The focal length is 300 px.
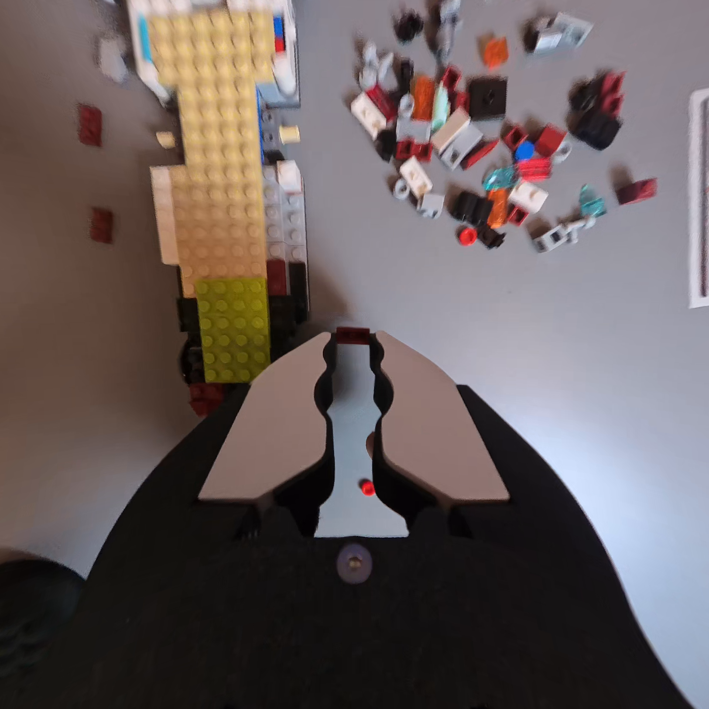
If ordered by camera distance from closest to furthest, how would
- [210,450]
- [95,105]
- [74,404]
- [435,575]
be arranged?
1. [435,575]
2. [210,450]
3. [95,105]
4. [74,404]

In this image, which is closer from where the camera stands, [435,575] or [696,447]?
[435,575]

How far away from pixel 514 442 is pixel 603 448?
136mm

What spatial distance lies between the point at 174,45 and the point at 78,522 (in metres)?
0.255

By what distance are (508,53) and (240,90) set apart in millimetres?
118

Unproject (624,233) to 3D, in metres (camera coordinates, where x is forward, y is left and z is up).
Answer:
(0.147, -0.134, 0.060)

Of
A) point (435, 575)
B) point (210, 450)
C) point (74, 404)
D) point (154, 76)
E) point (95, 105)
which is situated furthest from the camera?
point (74, 404)

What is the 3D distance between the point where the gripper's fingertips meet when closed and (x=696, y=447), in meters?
0.198

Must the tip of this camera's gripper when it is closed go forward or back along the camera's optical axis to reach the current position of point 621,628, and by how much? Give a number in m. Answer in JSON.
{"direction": "back", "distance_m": 0.099}

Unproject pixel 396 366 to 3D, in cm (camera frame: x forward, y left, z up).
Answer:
(10.4, -1.5, -0.4)

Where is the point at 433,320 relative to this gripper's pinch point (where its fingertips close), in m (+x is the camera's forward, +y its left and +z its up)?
(0.013, -0.042, 0.010)

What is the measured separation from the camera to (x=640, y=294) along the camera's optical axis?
0.151 metres

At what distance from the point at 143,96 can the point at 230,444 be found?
0.177 meters

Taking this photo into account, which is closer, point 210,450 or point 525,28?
point 210,450

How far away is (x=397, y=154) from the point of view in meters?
0.141

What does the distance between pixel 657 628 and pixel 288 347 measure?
278 millimetres

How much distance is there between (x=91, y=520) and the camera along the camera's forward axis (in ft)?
0.594

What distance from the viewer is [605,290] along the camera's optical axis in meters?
0.152

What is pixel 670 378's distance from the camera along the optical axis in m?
0.158

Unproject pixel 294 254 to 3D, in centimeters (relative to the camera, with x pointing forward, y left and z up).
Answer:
(14.6, 2.9, 4.9)

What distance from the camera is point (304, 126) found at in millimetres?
144

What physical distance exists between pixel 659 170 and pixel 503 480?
17.8 centimetres

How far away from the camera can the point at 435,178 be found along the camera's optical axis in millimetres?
146

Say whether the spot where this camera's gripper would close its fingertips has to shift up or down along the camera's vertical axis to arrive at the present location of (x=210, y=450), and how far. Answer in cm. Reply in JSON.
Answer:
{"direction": "down", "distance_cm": 3.2}

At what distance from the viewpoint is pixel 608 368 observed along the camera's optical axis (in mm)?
158

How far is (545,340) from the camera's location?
0.515 ft

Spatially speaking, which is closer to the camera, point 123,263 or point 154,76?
point 154,76
